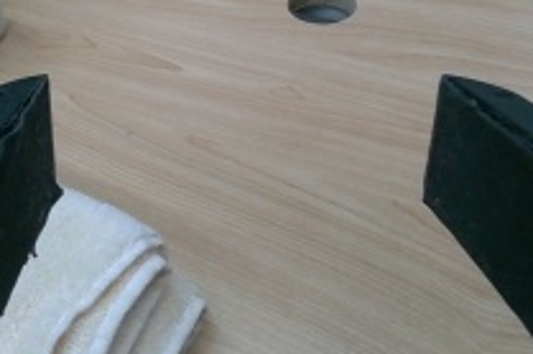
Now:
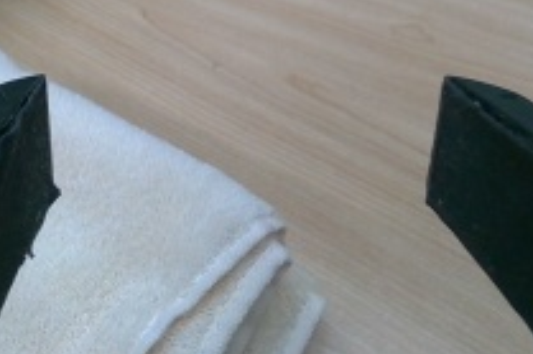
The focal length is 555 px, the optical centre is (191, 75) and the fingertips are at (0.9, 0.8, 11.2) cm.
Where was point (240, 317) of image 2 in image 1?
[126, 310]
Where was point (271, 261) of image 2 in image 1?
[150, 267]
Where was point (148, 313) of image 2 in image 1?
[58, 314]
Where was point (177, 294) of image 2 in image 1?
[80, 297]
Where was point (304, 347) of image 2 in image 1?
[188, 337]
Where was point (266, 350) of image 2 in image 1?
[155, 339]
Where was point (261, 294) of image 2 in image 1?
[143, 293]
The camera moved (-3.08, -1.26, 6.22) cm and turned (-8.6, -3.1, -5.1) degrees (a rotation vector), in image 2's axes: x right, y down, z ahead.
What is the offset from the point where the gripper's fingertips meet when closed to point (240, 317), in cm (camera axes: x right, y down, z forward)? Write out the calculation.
Match in image 1: (126, 310)
Lens distortion: small
With the camera's turn undone = (126, 310) rotated by (8.6, 3.1, 5.1) degrees = (143, 211)
Disparity in y = 211 - 317 = -106 px
Pixels from centre = 211 - 75 = 136 px
Depth = (focal length × move down - pixels from centre × move ahead) / disparity = (555 × (-1.26) - 136 × 6.22) / (-106) = (-699.3 - 845.92) / (-106) = -1545.22 / (-106) = 14.6 cm
Right of the camera = (x - centre x) × depth / focal length = (240 - 191) × 14.6 / 555 = 1.3 cm
Down from the camera = (y - centre y) × depth / focal length = (317 - 75) × 14.6 / 555 = 6.4 cm
From the fingertips = (right, down, depth) - fingertips = (1.3, 6.4, 14.6) - (0.9, 0.8, 11.2) = (0.4, 5.6, 3.4) cm
Would closing now pinch that exact spot? no
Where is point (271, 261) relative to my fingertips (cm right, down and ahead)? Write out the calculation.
Match in image 1: (150, 267)
Lens distortion: small
With the camera's turn undone = (150, 267) rotated by (8.6, 3.1, 5.1) degrees = (169, 174)
Disparity in x = 169 - 271 = -102 px
Pixels from centre = 169 - 191 = -22 px
Depth = (focal length × move right - pixels from centre × move ahead) / disparity = (555 × (-3.08) - (-22) × 6.22) / (-102) = (-1709.4 - (-136.84)) / (-102) = -1572.56 / (-102) = 15.4 cm
Right of the camera = (x - centre x) × depth / focal length = (271 - 191) × 15.4 / 555 = 2.2 cm
Down from the camera = (y - centre y) × depth / focal length = (261 - 75) × 15.4 / 555 = 5.2 cm
From the fingertips = (right, down, depth) - fingertips = (2.2, 5.2, 15.4) - (0.9, 0.8, 11.2) = (1.3, 4.4, 4.2) cm
Would closing now pinch that exact spot? no
